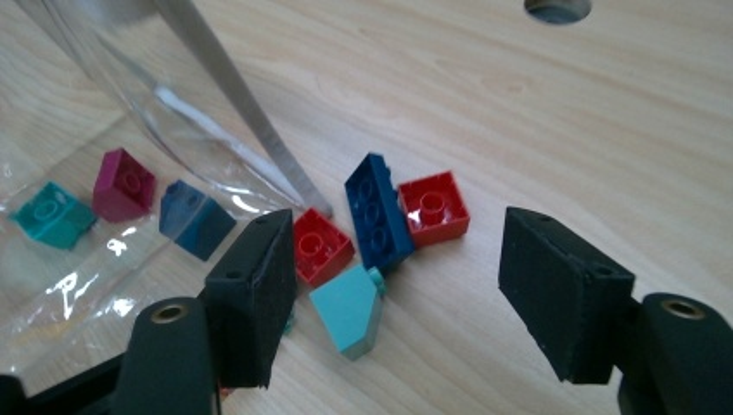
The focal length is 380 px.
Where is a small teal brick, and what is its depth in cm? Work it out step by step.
Location: (54, 218)
Edge pixels: (32, 199), (76, 237)
Size in pixels = √((76 - 32)² + (237 - 199)²) = 58 px
True size ≈ 3.8 cm
Distance from the camera = focal length × true size / size in pixels = 380 × 3.8 / 58 = 24.9 cm
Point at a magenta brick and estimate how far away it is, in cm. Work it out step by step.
Location: (125, 180)
Edge pixels: (116, 223), (132, 157)
Size in pixels = √((132 - 116)² + (223 - 157)²) = 68 px
True size ≈ 4.5 cm
Distance from the camera = focal length × true size / size in pixels = 380 × 4.5 / 68 = 25.1 cm
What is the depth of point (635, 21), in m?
0.274
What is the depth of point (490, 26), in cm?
29.2
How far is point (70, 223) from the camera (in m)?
0.237
